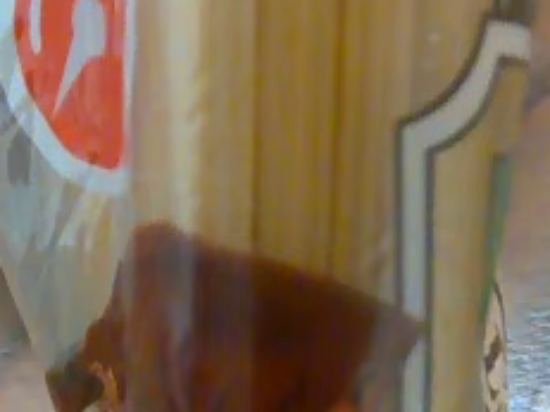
Distance of the surface at x=541, y=396 from the lens (meters)?
Answer: approx. 0.105 m
how far away is the surface at x=541, y=384 from the camera in this shot
Answer in meters.
Answer: approx. 0.105 m
What depth would a depth sensor at the camera report for the surface at x=522, y=401 (meters)?
Answer: approx. 0.106 m
Tell me how far it is between the surface at x=522, y=401 and the surface at x=541, y=396. Answer in meters.
Answer: approx. 0.003 m
the depth at the surface at x=529, y=377 (meters)?
Answer: approx. 0.105 m
Estimate how far from the lens the surface at x=505, y=372 is. Answer in meters.
Answer: approx. 0.105 m
